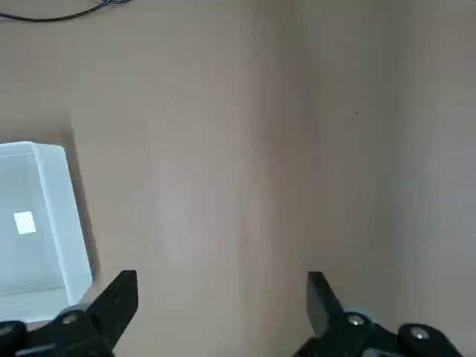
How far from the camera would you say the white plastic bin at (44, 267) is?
60.5 cm

